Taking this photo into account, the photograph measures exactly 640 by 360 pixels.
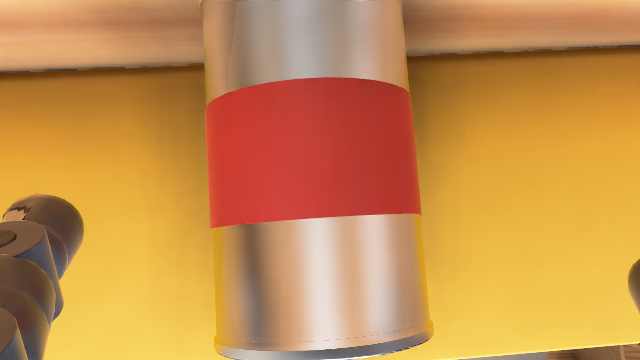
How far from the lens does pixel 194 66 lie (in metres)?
0.207

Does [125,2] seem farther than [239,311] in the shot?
Yes

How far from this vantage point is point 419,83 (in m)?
0.212

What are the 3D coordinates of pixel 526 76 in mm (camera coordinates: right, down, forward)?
(83, -42, 215)

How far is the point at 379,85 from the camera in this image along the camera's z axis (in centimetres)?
13.6

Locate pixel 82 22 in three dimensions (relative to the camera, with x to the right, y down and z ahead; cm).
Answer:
(-7.4, -4.9, 16.6)

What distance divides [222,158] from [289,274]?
0.036 m

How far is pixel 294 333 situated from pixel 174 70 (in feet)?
0.407

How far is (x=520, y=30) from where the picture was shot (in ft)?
0.648

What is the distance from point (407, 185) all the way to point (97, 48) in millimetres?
121

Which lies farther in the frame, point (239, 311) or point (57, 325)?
point (57, 325)

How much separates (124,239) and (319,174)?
0.103 meters

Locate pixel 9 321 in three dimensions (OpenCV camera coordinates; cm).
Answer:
(-4.8, 2.2, 8.2)

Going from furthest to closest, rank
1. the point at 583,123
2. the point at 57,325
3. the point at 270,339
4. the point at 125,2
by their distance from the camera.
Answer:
1. the point at 583,123
2. the point at 57,325
3. the point at 125,2
4. the point at 270,339

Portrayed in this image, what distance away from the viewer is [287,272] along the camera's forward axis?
125 millimetres

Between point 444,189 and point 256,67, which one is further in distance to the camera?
point 444,189

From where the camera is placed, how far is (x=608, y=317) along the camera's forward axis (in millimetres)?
206

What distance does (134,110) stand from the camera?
20.2 centimetres

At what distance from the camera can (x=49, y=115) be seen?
0.655ft

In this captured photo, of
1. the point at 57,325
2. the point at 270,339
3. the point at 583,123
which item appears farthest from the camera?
the point at 583,123

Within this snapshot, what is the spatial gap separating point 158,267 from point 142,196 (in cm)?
2.7

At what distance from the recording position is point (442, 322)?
201 mm

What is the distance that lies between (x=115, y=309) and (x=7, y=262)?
0.100m
